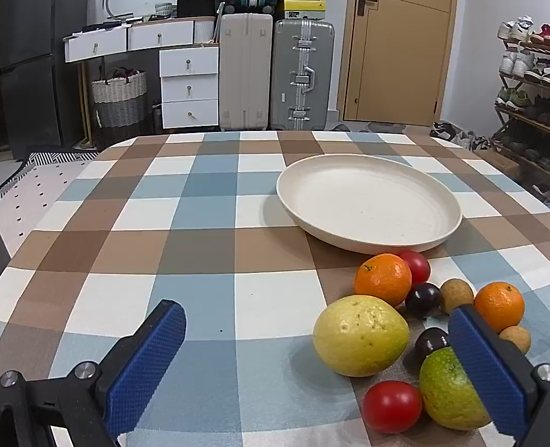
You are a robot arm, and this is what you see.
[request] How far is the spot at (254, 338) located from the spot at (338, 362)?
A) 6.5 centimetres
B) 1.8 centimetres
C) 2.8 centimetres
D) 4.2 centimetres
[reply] A
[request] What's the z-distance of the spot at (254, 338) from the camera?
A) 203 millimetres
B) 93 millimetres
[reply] A
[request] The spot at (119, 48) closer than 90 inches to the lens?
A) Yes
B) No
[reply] A
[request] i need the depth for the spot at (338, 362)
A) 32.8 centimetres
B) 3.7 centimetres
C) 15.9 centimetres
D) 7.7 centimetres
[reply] C
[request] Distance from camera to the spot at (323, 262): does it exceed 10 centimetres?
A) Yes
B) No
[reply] A
